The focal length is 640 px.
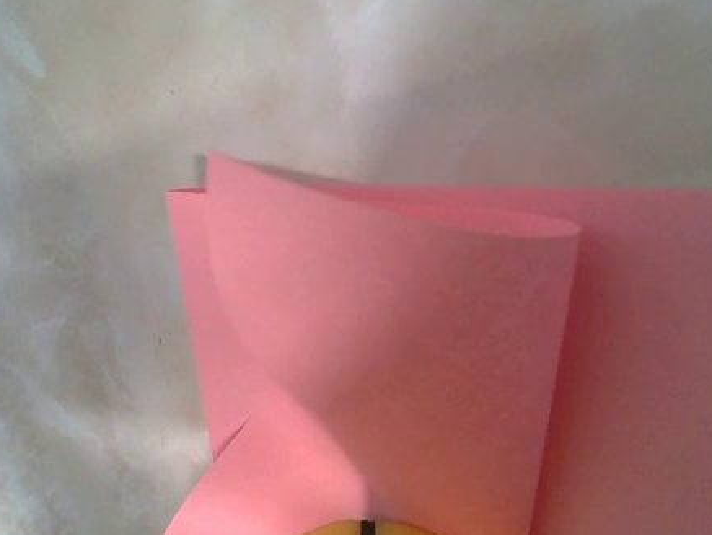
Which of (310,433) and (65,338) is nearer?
(310,433)

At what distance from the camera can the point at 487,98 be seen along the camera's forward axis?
0.068m

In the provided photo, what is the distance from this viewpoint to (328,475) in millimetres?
92

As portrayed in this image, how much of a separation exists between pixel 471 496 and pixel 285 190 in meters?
0.045

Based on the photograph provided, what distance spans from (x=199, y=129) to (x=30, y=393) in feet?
0.335

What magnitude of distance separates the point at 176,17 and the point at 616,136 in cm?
6.7

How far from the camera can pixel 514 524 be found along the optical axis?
0.241 ft

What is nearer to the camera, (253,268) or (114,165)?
(253,268)

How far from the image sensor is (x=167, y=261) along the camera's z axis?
0.366 feet

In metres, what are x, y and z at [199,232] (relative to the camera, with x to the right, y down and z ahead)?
(-0.024, -0.005, 0.100)

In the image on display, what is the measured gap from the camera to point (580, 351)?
0.064m

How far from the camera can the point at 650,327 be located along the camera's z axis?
0.060 metres

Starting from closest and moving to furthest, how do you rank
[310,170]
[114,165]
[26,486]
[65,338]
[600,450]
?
[600,450]
[310,170]
[114,165]
[65,338]
[26,486]

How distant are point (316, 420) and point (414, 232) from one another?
3.3 centimetres

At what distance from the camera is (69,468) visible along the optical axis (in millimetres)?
157

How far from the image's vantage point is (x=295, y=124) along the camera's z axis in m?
0.086

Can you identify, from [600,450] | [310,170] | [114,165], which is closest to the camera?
[600,450]

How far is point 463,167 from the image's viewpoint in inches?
2.82

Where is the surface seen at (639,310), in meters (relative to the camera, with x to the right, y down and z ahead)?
(0.027, 0.004, 0.060)

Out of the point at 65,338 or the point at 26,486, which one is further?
the point at 26,486

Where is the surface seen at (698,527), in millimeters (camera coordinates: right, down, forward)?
(34, 26, 61)

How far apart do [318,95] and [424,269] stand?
27 mm

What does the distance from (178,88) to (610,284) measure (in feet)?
0.231
